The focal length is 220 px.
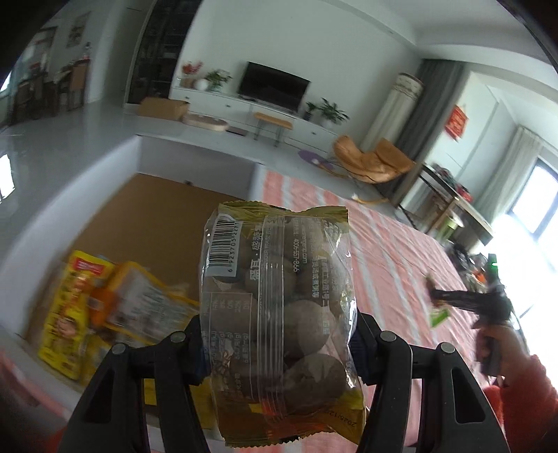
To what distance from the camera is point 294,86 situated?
227.3cm

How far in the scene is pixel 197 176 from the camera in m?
0.45

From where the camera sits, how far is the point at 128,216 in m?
0.33

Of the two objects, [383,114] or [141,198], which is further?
[383,114]

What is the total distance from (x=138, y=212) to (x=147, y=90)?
309.2cm

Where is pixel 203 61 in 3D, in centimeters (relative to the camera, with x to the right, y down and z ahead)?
(-102.5, -232.5, 195.6)

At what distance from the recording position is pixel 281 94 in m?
2.35

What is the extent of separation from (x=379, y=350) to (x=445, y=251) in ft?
3.35

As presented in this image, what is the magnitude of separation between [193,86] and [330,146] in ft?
6.67

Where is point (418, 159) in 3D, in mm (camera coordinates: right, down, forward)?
(1674, -968, 2119)

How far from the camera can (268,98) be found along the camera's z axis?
2.38 metres

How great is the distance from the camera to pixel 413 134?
2.09 meters

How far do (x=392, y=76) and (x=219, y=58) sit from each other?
232.8 centimetres

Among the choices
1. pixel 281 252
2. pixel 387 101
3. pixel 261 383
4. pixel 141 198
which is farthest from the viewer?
pixel 387 101

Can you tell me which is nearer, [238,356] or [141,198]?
[238,356]

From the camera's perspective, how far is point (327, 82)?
7.291ft

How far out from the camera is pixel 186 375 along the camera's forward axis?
0.06 metres

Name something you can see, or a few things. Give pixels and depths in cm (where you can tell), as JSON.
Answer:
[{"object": "green packet", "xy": [438, 315]}, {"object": "orange chair", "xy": [373, 160], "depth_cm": 195.0}, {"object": "white cardboard box", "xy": [195, 153], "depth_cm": 41.5}]
